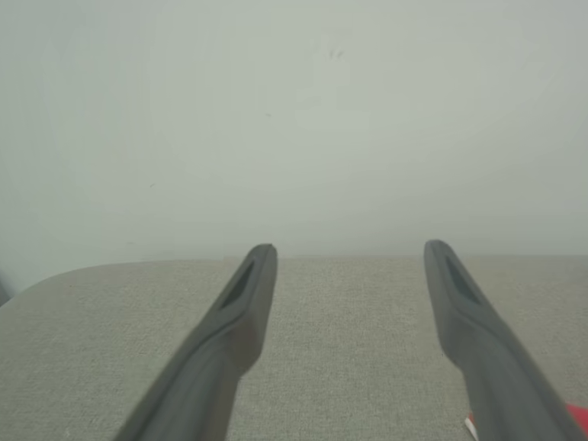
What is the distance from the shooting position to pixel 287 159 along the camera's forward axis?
0.64 metres

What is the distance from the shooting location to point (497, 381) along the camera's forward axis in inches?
2.34

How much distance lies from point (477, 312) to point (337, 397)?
249 mm

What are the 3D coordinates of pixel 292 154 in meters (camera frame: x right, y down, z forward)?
(-0.001, -0.110, 0.635)

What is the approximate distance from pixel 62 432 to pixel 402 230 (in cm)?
53.4

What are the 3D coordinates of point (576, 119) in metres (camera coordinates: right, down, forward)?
(0.470, -0.172, 0.546)

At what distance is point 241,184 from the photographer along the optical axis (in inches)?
26.32

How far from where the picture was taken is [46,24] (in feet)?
1.99

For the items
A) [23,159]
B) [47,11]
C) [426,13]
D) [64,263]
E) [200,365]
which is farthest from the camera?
[64,263]

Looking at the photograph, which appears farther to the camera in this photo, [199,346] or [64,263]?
[64,263]

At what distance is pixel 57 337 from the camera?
0.41 metres

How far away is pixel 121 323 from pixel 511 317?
0.40 metres

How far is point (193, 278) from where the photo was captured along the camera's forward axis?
0.49m

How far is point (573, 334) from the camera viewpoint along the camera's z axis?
1.027 feet

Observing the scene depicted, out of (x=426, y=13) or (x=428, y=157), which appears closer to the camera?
(x=426, y=13)

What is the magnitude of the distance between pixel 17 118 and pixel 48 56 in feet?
0.40

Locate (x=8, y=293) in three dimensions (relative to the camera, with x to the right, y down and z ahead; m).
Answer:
(-0.566, 0.147, 0.843)

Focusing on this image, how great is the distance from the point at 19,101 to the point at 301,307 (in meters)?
0.58

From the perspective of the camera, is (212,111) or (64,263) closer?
(212,111)

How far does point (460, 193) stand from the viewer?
0.62 m

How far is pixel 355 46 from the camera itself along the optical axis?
1.822ft

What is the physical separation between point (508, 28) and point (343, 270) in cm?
44.2

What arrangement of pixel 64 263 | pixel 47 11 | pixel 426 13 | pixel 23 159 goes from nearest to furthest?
pixel 426 13, pixel 47 11, pixel 23 159, pixel 64 263
